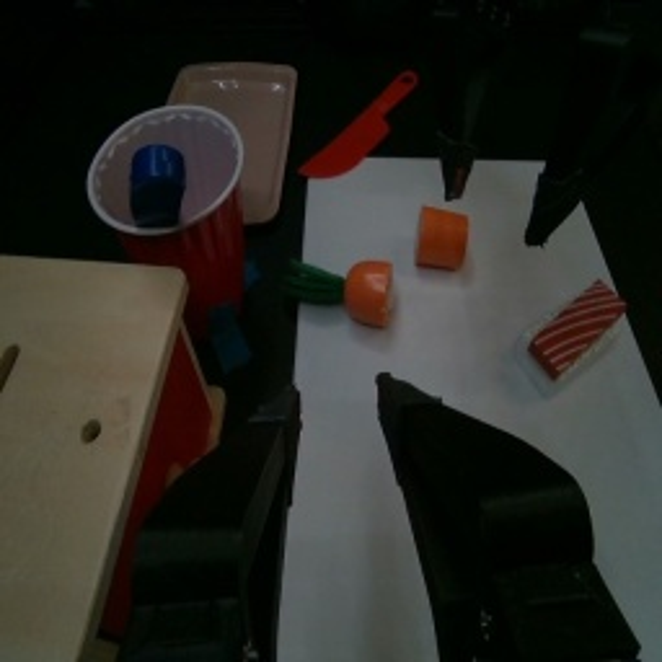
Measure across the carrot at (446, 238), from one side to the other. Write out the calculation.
True size ≈ 3.8 cm
Opposite edges: (420, 236), (466, 240)
Size in pixels = sqrt((466 - 420)^2 + (240 - 236)^2) = 46 px
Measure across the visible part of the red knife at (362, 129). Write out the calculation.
True size ≈ 3.4 cm
Opposite edges: (354, 120), (375, 143)
Size in pixels = sqrt((375 - 354)^2 + (143 - 120)^2) = 31 px
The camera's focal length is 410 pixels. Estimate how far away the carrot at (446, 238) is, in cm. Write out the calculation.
Depth = focal length * true size / size in pixels = 410 * 3.8 / 46 = 33.9 cm
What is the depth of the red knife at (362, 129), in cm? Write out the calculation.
Depth = focal length * true size / size in pixels = 410 * 3.4 / 31 = 45.0 cm
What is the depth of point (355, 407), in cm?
29.7
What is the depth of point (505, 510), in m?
0.072
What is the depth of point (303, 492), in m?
0.270
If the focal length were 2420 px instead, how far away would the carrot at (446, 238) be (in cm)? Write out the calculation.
Depth = focal length * true size / size in pixels = 2420 * 3.8 / 46 = 199.9 cm
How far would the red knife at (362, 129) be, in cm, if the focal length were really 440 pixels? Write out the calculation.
Depth = focal length * true size / size in pixels = 440 * 3.4 / 31 = 48.3 cm
